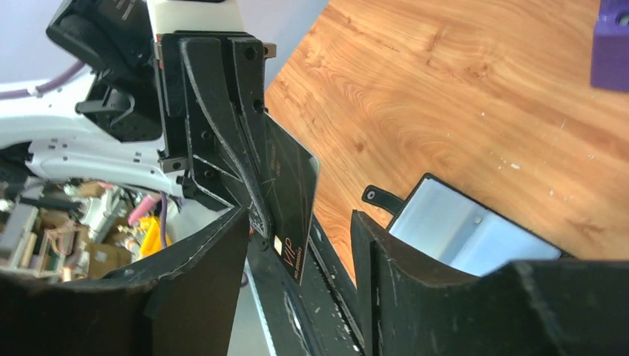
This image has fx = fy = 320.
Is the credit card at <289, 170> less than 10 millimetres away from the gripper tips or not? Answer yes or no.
No.
